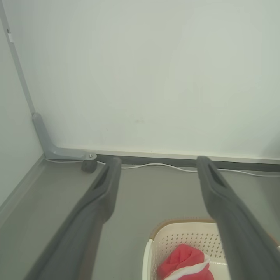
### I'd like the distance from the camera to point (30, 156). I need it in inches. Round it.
29 in

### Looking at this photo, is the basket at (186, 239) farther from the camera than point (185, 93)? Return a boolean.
False

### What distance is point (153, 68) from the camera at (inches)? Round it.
25 in

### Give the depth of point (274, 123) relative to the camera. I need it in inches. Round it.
27 in

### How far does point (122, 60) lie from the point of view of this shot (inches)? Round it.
25 in

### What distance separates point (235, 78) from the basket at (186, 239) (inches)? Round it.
21 in

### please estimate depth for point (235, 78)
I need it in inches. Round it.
24 in

